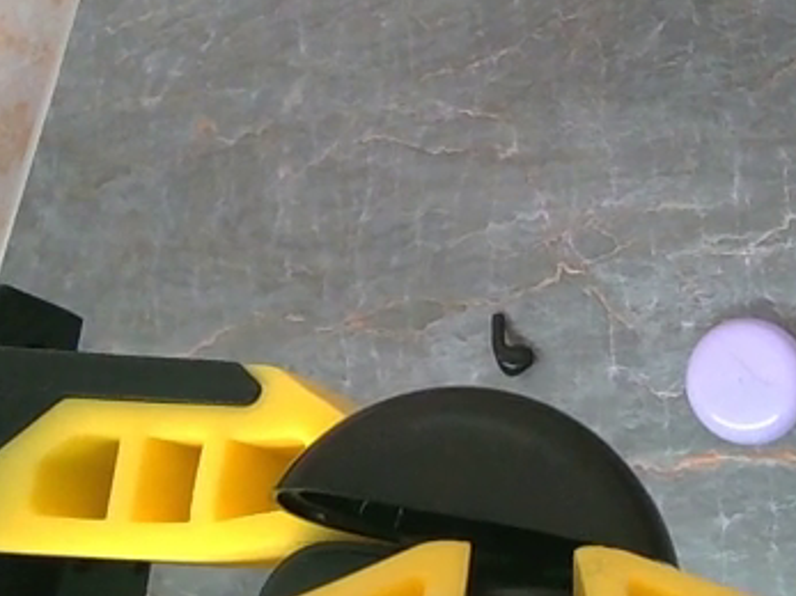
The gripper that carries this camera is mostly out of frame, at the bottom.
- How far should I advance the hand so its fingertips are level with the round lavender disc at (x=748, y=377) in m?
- approx. 0.223 m
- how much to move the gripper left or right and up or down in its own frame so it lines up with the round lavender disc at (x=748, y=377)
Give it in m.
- right 0.086 m / down 0.125 m
